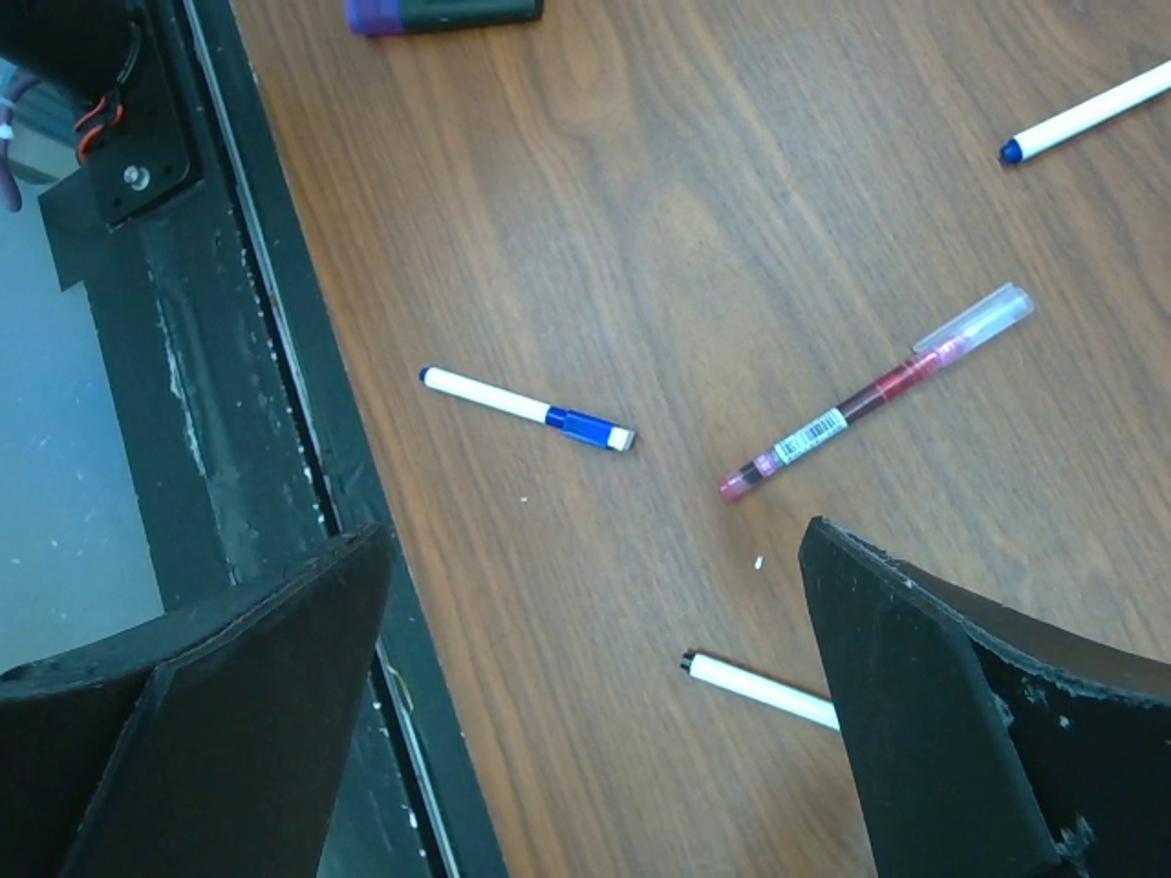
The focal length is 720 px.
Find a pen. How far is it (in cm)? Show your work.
Pixel: (1001, 310)
Edge pixels: (721, 489), (1027, 293)
Size in the image = √((1027 - 721)² + (489 - 293)²) = 363 px
Actual size ≈ 14.2 cm
Depth = focal length · actual size / size in the image = 720 · 14.2 / 363 = 28.2 cm
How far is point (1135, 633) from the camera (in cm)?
26.5
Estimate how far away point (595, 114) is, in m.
0.342
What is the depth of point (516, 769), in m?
0.334
